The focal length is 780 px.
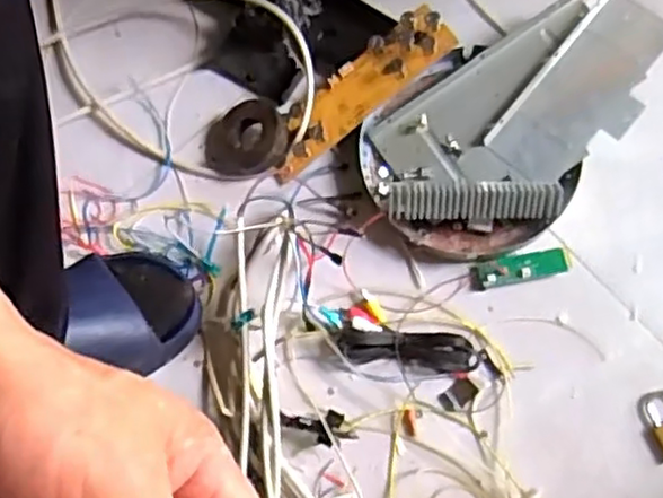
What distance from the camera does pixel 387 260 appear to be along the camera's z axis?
71.9 cm

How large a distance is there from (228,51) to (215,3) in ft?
0.146

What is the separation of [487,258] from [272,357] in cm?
21.5

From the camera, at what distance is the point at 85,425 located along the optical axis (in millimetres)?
239

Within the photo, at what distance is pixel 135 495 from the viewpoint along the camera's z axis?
0.773ft

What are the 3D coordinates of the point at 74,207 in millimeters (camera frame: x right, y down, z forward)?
(-242, -39, 742)

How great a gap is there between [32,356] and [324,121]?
0.521 meters

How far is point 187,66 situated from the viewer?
77.9 cm

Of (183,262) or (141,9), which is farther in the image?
(141,9)

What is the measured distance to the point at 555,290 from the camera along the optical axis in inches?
27.64

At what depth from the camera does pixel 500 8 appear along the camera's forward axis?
813 mm

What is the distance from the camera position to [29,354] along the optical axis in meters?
0.249

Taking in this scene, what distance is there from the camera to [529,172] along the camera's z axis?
28.11 inches

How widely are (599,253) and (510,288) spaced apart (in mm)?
92

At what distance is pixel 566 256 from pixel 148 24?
0.463 metres

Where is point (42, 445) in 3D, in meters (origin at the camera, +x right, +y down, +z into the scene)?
(-0.086, 0.058, 0.231)

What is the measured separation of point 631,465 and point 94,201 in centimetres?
53.9

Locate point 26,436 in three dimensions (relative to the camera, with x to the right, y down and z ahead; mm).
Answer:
(-91, 56, 232)

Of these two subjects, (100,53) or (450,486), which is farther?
(100,53)

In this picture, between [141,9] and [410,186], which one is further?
[141,9]

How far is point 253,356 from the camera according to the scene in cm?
69.9
